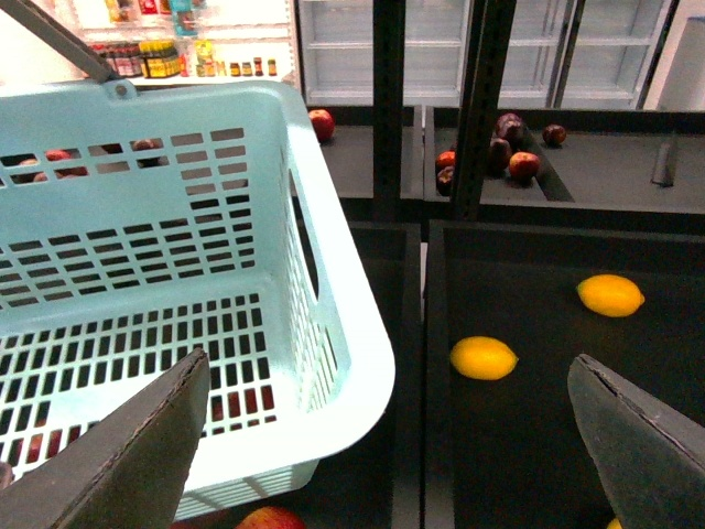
pixel (483, 209) minus pixel (205, 245) depth: 0.485 m
the basket @ (369, 365) depth from viewpoint: 0.181 m
pixel (198, 130) z distance from camera: 0.332 m
camera depth of pixel (468, 170): 0.801 m
depth at pixel (138, 420): 0.073 m
pixel (477, 228) observed depth: 0.804 m
measured depth of pixel (625, 493): 0.083 m
